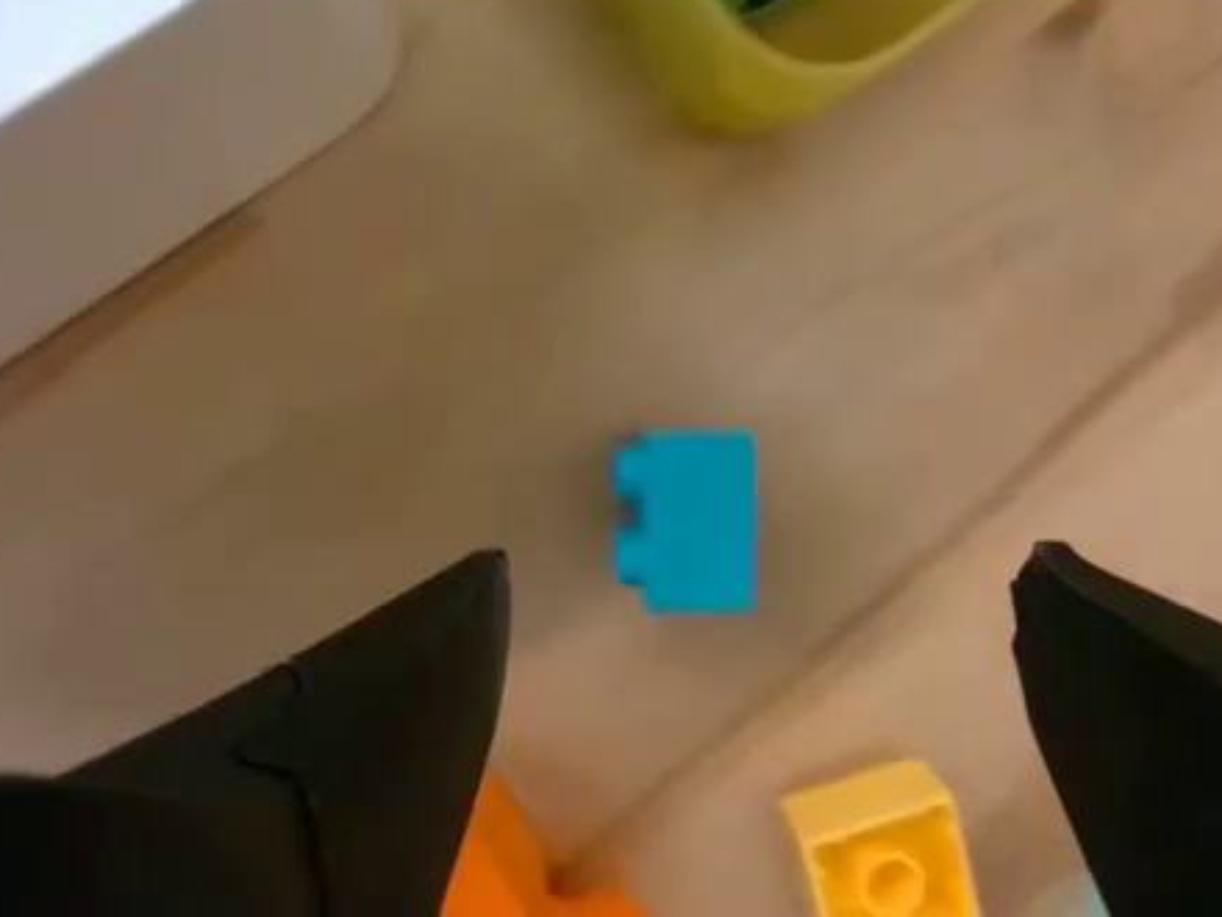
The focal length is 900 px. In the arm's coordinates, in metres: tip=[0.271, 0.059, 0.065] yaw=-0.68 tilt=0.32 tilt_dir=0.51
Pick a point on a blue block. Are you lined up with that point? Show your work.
Blue block: at (690, 518)
Where the gripper would land: (702, 520)
Gap right in the picture ≈ -0.002 m
Gap up in the picture ≈ 0.001 m
Picture right, in the arm's axes = (cos(yaw), sin(yaw)) = (cos(-0.68), sin(-0.68)) = (0.778, -0.629)
Picture up, in the arm's axes = (-sin(yaw), cos(yaw)) = (0.629, 0.778)
Move = gap right × picture right + gap up × picture up = -0.002 × (0.778, -0.629) + 0.001 × (0.629, 0.778) = (-0.001, 0.002) m
Goal = tip + move = (0.271, 0.059) + (-0.001, 0.002) = (0.270, 0.061) m
Length of the move = √((-0.001)² + 0.002²) = 0.002 m
Lined up (within 0.02 m)? 0.002 < 0.02, so yes
